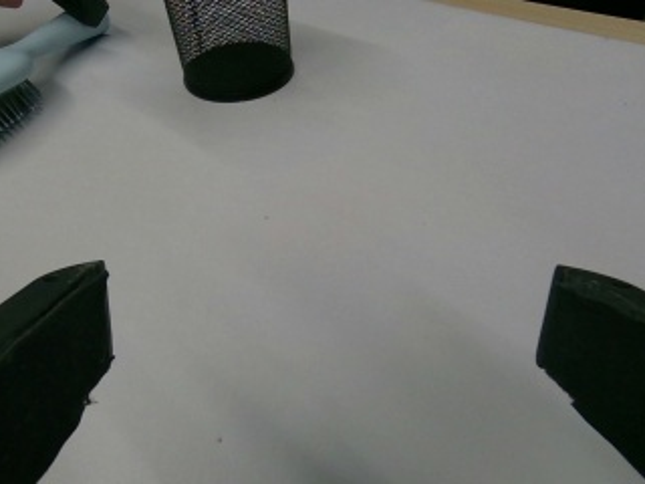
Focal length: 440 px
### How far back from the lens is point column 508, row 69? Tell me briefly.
Point column 508, row 69 appears at a camera distance of 310 mm.

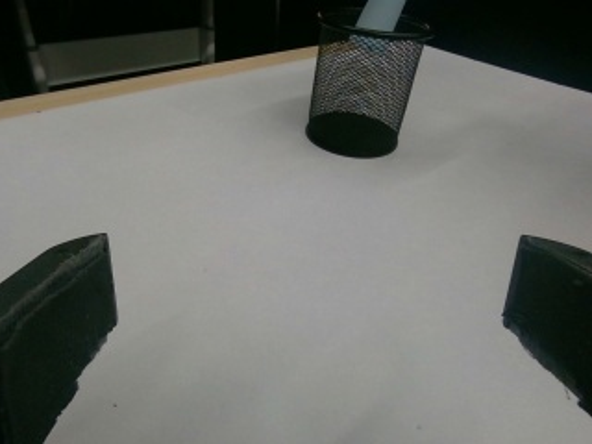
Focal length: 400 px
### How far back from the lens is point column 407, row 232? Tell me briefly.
Point column 407, row 232 appears at a camera distance of 265 mm.

